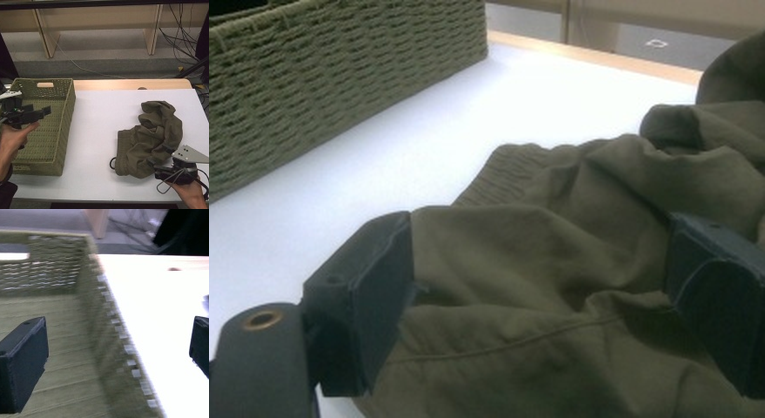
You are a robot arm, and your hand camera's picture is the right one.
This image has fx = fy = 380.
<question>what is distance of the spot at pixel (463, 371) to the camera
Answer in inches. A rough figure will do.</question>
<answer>I'd say 6 in.</answer>
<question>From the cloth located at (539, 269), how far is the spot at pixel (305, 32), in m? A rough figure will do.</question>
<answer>I get 0.29 m.</answer>
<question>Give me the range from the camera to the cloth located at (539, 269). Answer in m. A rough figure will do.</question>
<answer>It's about 0.19 m away.</answer>
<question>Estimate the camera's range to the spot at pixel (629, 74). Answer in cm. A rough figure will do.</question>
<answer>45 cm.</answer>
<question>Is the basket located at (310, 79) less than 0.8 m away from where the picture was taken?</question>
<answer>Yep.</answer>
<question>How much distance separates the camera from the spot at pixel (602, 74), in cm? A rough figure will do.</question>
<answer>46 cm or so.</answer>
